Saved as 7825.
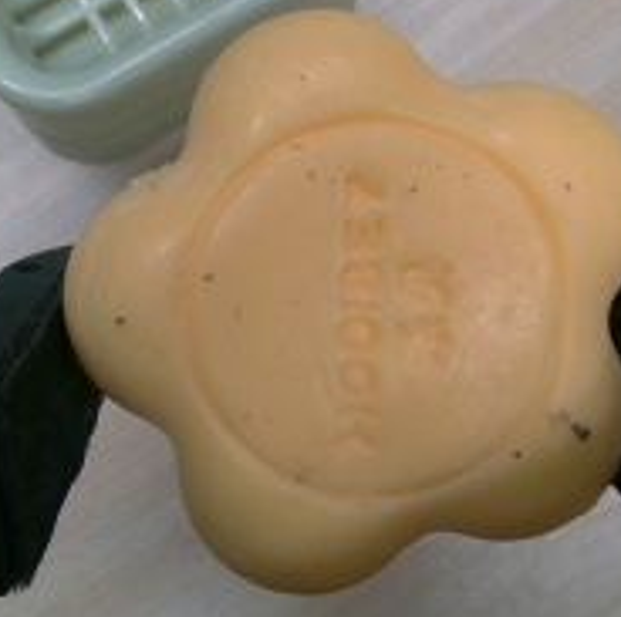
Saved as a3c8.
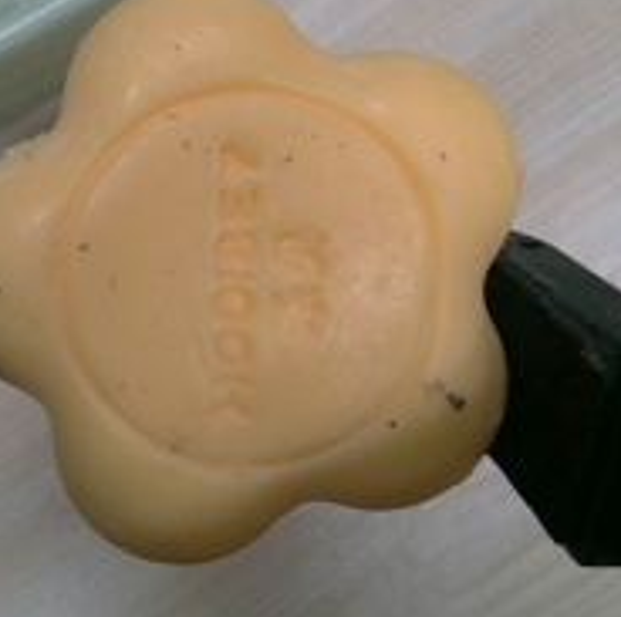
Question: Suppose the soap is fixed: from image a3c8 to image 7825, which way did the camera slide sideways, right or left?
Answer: left

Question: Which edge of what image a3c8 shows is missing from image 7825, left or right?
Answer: right

